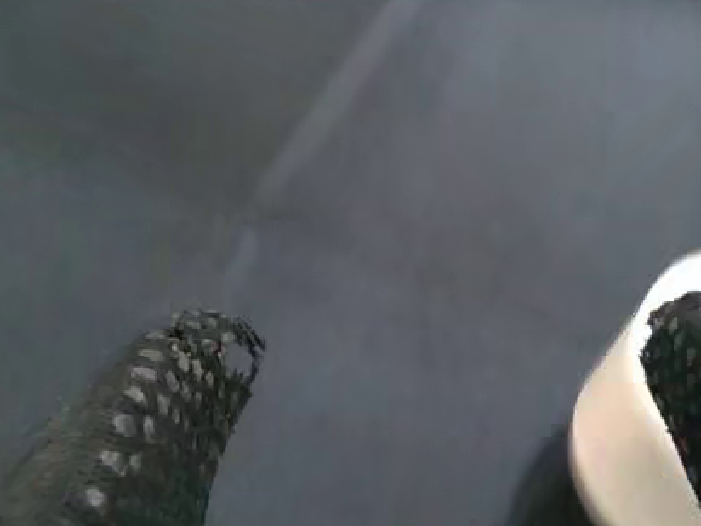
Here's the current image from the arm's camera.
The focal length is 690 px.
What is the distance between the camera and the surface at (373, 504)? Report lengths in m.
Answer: approximately 0.143 metres
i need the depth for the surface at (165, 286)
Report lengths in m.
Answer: approximately 0.176 metres
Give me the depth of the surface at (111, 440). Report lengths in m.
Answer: approximately 0.065 metres
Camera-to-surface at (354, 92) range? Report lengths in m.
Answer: approximately 0.226 metres
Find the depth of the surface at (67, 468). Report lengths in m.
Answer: approximately 0.062 metres
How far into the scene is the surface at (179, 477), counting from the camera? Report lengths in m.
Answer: approximately 0.074 metres
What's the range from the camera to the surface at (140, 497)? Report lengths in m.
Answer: approximately 0.066 metres
